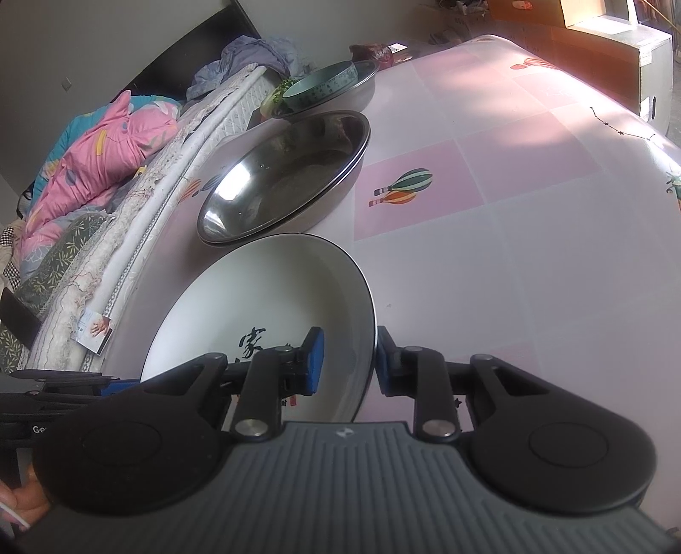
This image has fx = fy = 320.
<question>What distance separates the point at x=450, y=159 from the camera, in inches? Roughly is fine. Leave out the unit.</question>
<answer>10</answer>
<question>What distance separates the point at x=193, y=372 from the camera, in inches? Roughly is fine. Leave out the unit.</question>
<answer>3</answer>
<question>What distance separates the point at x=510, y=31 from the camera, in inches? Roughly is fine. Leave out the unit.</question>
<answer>29</answer>
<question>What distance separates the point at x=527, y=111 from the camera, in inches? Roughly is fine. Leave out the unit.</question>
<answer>10</answer>
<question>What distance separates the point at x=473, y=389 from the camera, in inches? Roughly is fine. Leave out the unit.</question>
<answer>3</answer>
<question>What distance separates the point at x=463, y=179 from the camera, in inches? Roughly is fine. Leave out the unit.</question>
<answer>9</answer>
